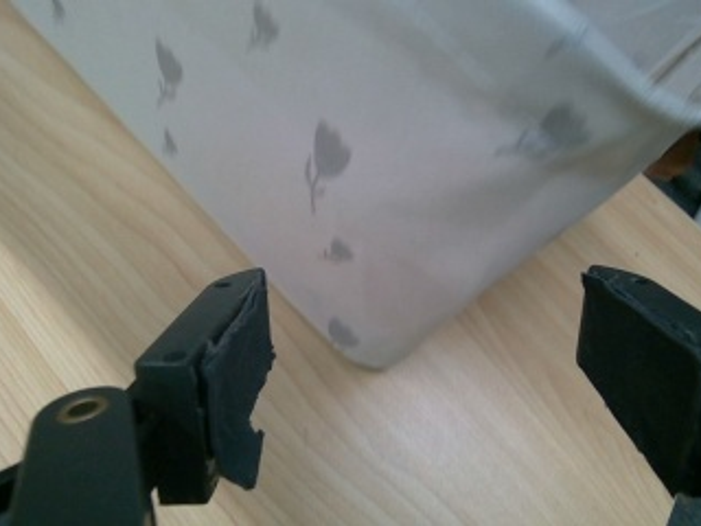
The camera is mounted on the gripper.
So how far away from us is pixel column 226, row 430 in this picture in cm? Answer in JSON. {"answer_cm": 7.5}
For my depth test, please say which of pixel column 272, row 55 and pixel column 198, row 428 is the farther object. Answer in JSON. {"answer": "pixel column 272, row 55"}
What's the z-distance of pixel column 189, row 485 from the camera in cm? Answer in JSON. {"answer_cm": 7.1}
